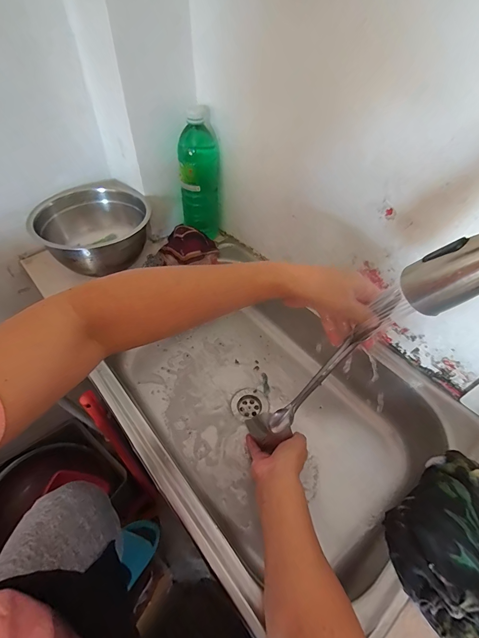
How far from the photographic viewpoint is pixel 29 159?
0.830 m

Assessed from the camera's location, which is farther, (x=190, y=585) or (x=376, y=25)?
(x=190, y=585)

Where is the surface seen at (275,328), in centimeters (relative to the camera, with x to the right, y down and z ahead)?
(8.1, 2.1, 71.5)

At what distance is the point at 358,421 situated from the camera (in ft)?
1.832

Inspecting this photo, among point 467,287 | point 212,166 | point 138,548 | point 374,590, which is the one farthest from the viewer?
point 138,548

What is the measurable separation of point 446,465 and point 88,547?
475 mm

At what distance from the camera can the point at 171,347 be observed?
0.673 meters

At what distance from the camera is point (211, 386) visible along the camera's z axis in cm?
62.2

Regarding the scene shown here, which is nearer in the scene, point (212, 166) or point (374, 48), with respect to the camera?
point (374, 48)

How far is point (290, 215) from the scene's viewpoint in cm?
56.5

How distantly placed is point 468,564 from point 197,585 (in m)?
0.912

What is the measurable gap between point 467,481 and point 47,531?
1.708ft

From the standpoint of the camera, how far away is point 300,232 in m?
0.571

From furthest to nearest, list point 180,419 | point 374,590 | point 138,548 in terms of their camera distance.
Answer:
point 138,548
point 180,419
point 374,590

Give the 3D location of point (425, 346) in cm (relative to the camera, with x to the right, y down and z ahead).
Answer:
(28.3, 4.2, 48.4)

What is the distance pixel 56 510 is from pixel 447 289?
0.519 meters

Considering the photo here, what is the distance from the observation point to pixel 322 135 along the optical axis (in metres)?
0.481

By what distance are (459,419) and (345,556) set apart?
250 mm

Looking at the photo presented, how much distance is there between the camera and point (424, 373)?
509mm

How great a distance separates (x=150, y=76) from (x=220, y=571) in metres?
0.747

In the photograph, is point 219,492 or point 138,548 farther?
point 138,548

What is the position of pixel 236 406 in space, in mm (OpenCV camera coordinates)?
(-6, 166, 604)

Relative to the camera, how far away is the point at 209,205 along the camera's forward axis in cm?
67.7
